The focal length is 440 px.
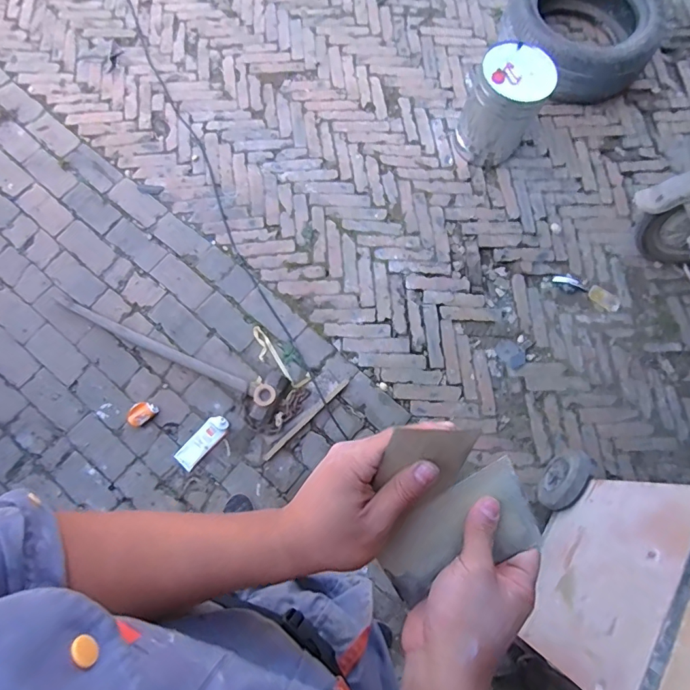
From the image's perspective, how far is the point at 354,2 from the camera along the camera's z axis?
1.823 meters

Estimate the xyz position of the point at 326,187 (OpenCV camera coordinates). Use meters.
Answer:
(-0.068, -0.580, 1.609)

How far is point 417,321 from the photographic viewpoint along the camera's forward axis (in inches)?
59.01

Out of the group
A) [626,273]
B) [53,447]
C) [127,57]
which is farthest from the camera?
[127,57]

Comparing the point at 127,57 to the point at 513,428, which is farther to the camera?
the point at 127,57

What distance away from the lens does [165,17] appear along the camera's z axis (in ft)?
5.850

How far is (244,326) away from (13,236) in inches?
34.20

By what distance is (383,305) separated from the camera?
1512mm

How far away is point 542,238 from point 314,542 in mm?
1568

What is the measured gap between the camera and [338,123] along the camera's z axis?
1.689 m

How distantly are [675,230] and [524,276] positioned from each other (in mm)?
510

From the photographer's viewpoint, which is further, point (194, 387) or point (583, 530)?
point (194, 387)

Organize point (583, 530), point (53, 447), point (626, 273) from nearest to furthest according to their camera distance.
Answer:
point (583, 530) → point (53, 447) → point (626, 273)

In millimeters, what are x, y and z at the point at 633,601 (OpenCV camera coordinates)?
(570, 507, 865)

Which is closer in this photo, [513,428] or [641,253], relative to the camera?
[513,428]

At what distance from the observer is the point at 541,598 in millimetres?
1103

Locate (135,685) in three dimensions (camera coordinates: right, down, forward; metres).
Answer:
(-0.097, 0.158, 0.203)

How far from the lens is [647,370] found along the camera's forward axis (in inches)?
58.80

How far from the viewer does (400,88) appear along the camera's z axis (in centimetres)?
173.0

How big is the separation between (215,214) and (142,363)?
588 mm

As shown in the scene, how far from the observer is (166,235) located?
1.571 m

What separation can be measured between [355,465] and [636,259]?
67.65 inches

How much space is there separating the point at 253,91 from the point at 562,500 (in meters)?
1.799
